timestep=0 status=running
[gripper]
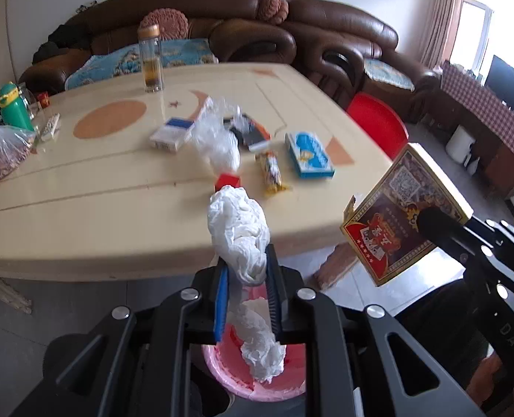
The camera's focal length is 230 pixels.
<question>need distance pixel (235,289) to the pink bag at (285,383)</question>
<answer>40.6 centimetres</answer>
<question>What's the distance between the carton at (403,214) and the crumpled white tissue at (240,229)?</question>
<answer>10.3 centimetres</answer>
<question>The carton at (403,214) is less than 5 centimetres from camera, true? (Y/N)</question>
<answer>N</answer>
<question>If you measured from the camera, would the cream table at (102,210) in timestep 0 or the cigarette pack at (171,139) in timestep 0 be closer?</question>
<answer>the cream table</answer>
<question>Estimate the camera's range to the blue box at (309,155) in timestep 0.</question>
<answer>37.6 centimetres</answer>
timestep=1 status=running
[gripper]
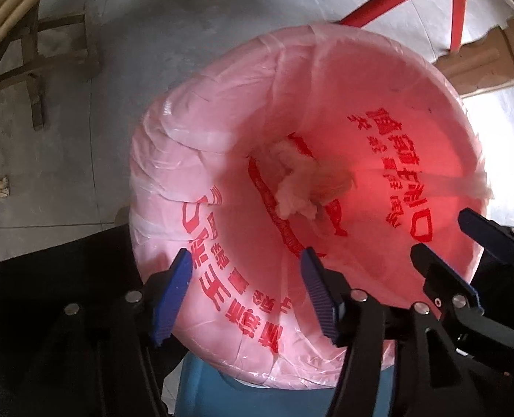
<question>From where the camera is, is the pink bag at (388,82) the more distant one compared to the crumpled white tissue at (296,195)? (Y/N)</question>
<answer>N</answer>
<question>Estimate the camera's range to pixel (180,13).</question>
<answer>31.5 centimetres</answer>
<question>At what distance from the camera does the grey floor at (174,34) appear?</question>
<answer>32.6 centimetres</answer>
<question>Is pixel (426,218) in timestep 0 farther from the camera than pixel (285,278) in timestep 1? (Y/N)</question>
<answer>N</answer>
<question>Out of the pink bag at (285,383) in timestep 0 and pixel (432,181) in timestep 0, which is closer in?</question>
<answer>pixel (432,181) in timestep 0</answer>
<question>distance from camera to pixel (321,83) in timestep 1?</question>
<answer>13.8 centimetres</answer>
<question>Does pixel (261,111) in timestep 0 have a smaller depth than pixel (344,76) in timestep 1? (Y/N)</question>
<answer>N</answer>
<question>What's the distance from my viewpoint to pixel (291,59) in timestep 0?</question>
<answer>113.1 centimetres</answer>
